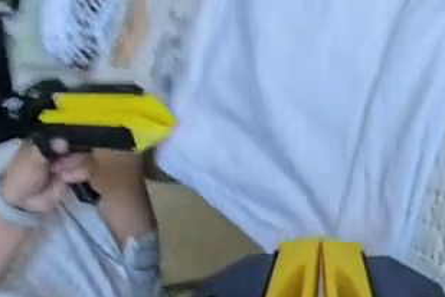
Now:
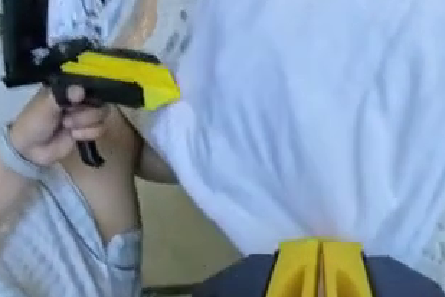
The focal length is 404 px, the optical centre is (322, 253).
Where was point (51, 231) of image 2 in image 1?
[67, 244]
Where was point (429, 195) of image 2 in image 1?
[415, 160]
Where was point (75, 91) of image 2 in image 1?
moved
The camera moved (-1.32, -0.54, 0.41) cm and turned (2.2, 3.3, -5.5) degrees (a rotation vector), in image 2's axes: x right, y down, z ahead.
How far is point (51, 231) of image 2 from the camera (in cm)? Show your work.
Same point in image 1: (67, 244)
Lens distortion: too large to triangulate
Depth ≈ 43.5 cm
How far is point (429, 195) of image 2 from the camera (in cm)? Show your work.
Same point in image 1: (415, 160)
Lens distortion: small
Corrected for the turn = (415, 160) rotated by (-2.2, -3.3, 5.5) degrees = (398, 185)
Disparity in x = 398 - 429 = -31 px
Pixels from centre = 398 - 322 = 76 px
Depth = (focal length × move right - pixels from centre × move ahead) / disparity = (404 × (-1.32) - 76 × 0.41) / (-31) = (-533.28 - 31.16) / (-31) = -564.44 / (-31) = 18.2 cm
